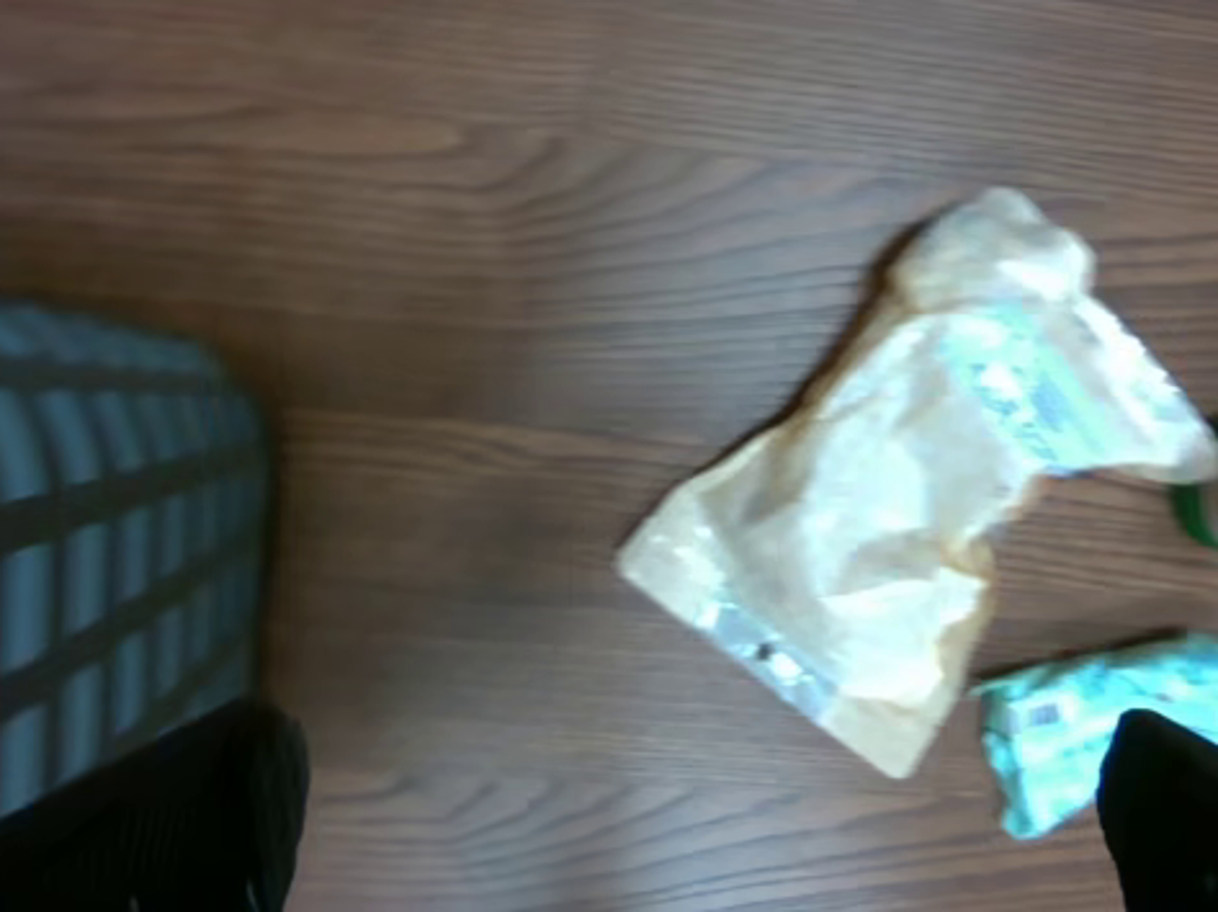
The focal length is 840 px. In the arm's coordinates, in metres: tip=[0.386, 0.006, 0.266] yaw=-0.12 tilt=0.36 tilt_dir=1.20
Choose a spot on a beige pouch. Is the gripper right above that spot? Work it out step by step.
Beige pouch: at (809, 552)
Spot straight below the gripper: (636, 461)
Error right in the picture ≈ 0.069 m
Error up in the picture ≈ -0.033 m
Picture right, in the arm's axes = (cos(yaw), sin(yaw)) = (cos(-0.12), sin(-0.12)) = (0.993, -0.120)
Picture up, in the arm's axes = (-sin(yaw), cos(yaw)) = (0.120, 0.993)
Move = error right · picture right + error up · picture up = 0.069 · (0.993, -0.120) + (-0.033) · (0.120, 0.993) = (0.065, -0.041) m
Target = tip + move = (0.386, 0.006) + (0.065, -0.041) = (0.451, -0.035) m
Distance to move = √(0.065² + (-0.041)²) = 0.077 m
Lined up (within 0.02 m)? 0.077 ≥ 0.02, so no
